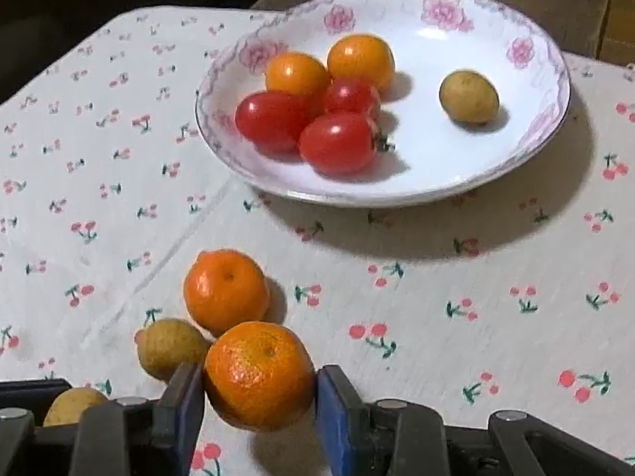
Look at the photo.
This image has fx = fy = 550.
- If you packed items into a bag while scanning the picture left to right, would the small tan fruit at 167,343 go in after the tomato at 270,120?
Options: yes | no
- no
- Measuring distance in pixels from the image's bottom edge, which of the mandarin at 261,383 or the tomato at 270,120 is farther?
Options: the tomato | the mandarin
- the tomato
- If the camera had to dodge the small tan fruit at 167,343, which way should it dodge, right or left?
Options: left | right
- right
